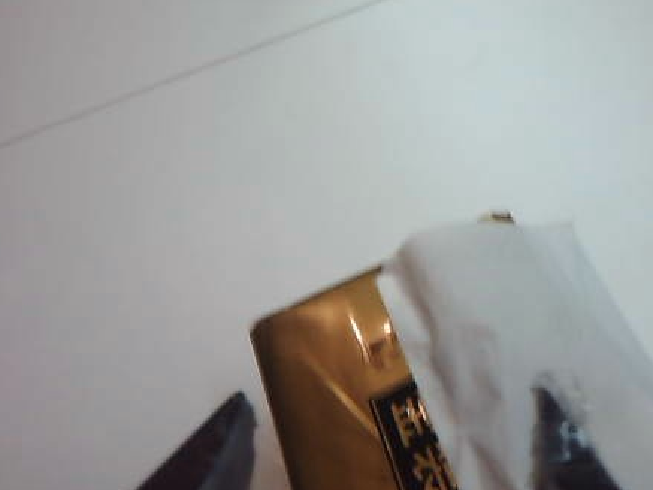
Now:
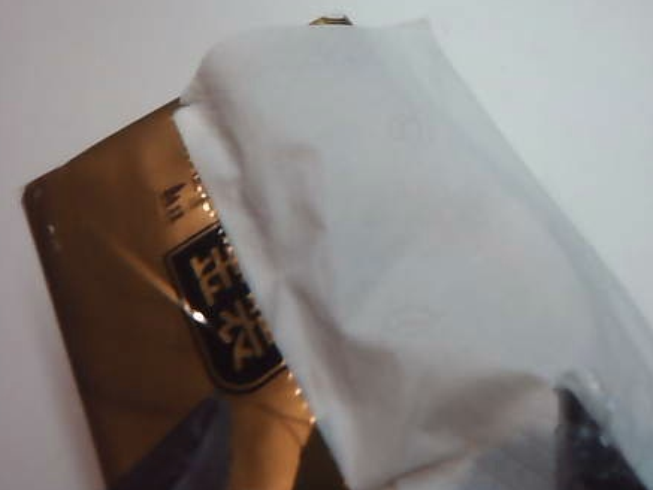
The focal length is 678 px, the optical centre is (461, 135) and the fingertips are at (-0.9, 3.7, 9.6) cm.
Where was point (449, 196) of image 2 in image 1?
[596, 386]
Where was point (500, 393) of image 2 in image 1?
out of view
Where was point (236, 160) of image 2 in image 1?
[428, 329]
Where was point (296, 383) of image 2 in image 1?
out of view
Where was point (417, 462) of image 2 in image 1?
out of view
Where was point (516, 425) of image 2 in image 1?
out of view
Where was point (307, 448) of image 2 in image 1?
out of view
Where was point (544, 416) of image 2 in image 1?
out of view
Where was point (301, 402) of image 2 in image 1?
out of view
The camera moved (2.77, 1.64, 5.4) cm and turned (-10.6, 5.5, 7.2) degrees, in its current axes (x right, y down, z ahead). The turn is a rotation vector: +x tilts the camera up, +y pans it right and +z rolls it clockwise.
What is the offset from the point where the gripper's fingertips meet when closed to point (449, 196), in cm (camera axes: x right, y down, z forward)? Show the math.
Same point in image 1: (596, 386)
Lens distortion: small
Without the rotation = (596, 386) rotated by (10.6, -5.5, -7.2) degrees = (546, 235)
Shift in x = 546 − 449 = 97 px
Pixels from centre = 546 − 461 = 85 px
Depth = (focal length × move right − pixels from centre × move ahead) ÷ shift = (678 × 2.77 − 85 × 5.4) ÷ 97 = (1878.06 − 459) ÷ 97 = 1419.06 ÷ 97 = 14.6 cm
Right of the camera = (x − centre x) × depth ÷ focal length = (449 − 461) × 14.6 ÷ 678 = -0.3 cm
Down from the camera = (y − centre y) × depth ÷ focal length = (196 − 135) × 14.6 ÷ 678 = 1.3 cm
Offset = (right, down, depth) − fingertips = (-0.3, 1.3, 14.6) − (-0.9, 3.7, 9.6) = (0.6, -2.4, 5.0) cm
Would the fingertips close on that exact spot? no
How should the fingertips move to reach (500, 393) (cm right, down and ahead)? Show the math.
Same point in image 1: out of view, so can't triangulate
Depth by eye ≈ 12.0 cm
Right of the camera = (x − centre x) × depth ÷ focal length = (500 − 461) × 12.0 ÷ 678 = 0.7 cm
Down from the camera = (y − centre y) × depth ÷ focal length = (393 − 135) × 12.0 ÷ 678 = 4.6 cm
Offset = (right, down, depth) − fingertips = (0.7, 4.6, 12.0) − (-0.9, 3.7, 9.6) = (1.6, 0.9, 2.4) cm
Would the fingertips close on that exact spot? no
